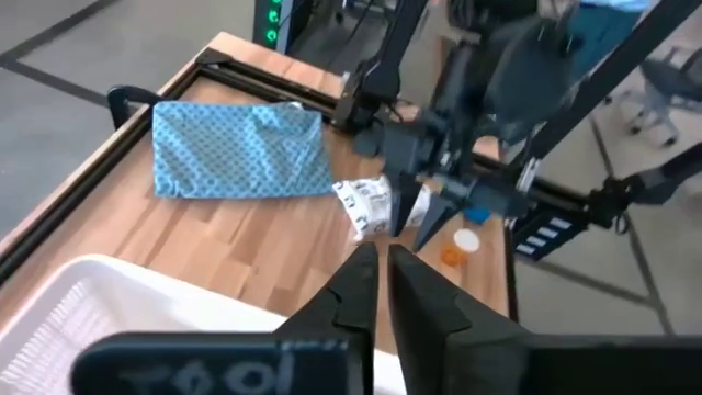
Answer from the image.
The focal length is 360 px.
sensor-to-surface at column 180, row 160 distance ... 23.3in
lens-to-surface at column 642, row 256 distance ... 83.8in
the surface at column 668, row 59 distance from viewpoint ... 123.6in
